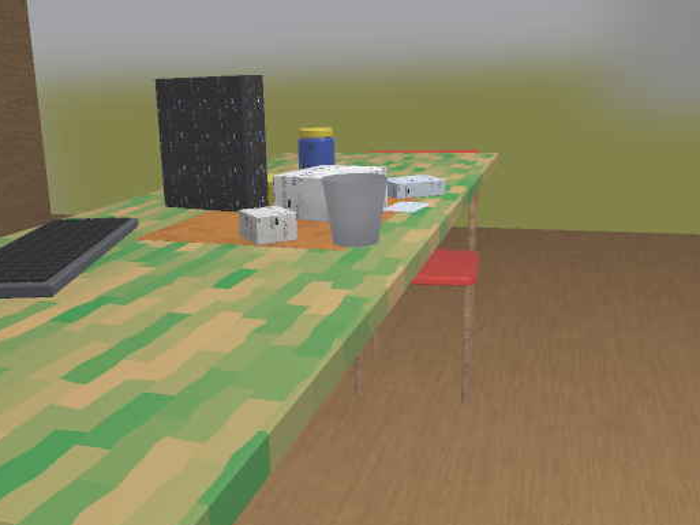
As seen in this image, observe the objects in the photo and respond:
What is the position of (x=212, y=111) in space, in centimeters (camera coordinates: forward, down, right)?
(113.7, -23.8, -21.7)

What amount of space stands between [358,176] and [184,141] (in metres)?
0.37

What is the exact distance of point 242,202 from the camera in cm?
114.9

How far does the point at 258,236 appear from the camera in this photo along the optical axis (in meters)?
0.92

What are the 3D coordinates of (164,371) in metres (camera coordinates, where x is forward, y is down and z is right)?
(0.524, 0.079, -0.135)

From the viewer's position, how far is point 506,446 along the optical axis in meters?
2.33

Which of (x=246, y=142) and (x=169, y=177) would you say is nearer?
(x=246, y=142)

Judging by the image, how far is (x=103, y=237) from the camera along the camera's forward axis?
35.92 inches

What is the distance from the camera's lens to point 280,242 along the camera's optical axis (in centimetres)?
93.8

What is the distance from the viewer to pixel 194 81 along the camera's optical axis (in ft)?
3.74

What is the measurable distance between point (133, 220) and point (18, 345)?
477 mm

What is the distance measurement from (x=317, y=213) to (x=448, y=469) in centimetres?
136.2

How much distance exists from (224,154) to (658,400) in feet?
6.81

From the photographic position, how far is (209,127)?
1.15 metres

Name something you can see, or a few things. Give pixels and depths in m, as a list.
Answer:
- box [213,142]: 1.149 m
- cup [355,207]: 0.882 m
- keyboard [34,261]: 0.791 m

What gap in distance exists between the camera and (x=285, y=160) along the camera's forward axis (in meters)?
1.90
